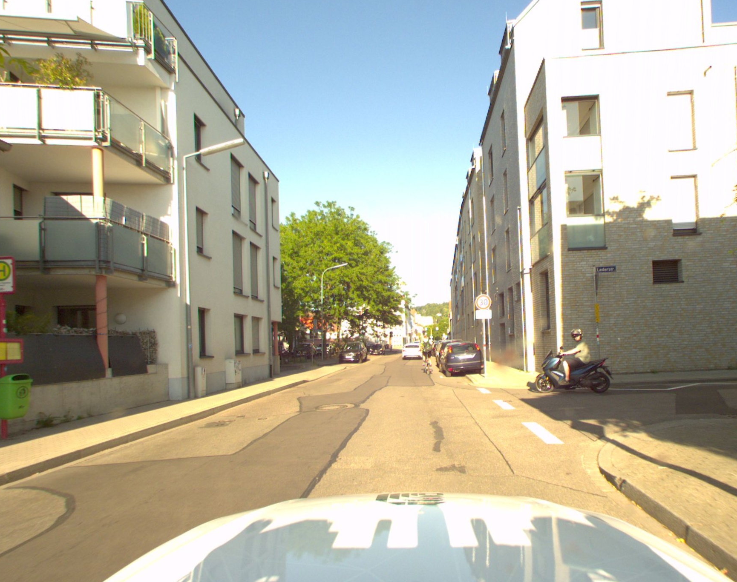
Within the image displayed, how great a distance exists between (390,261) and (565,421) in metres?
44.9

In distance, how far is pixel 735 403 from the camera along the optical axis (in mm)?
7278

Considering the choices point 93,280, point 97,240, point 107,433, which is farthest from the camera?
point 93,280

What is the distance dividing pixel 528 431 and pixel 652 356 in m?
10.1

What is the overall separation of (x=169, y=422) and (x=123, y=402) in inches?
102

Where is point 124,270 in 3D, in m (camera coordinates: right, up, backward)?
(-5.91, 0.42, -10.81)

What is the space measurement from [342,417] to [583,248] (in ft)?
35.3

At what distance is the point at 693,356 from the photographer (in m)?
12.8

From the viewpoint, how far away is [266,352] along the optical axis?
19.3 m

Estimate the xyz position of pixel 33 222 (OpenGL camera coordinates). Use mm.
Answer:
(-7424, 1454, -10175)

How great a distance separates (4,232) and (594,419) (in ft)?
42.1

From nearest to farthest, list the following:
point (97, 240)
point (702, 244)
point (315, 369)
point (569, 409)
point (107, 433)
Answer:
1. point (107, 433)
2. point (569, 409)
3. point (97, 240)
4. point (702, 244)
5. point (315, 369)

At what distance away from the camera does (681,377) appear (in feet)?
38.5

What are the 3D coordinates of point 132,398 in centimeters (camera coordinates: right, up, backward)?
(-587, -270, -1069)

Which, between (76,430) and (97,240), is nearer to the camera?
(76,430)

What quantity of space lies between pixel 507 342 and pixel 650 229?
8624 mm

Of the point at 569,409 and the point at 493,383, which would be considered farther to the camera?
the point at 493,383

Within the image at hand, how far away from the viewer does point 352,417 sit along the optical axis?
25.3 ft

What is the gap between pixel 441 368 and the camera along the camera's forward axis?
20.1 meters

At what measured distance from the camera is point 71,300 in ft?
40.1

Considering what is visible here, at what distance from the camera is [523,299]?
1703 cm

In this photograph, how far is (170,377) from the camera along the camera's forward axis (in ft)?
39.4

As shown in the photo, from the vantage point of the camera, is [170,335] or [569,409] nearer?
[569,409]
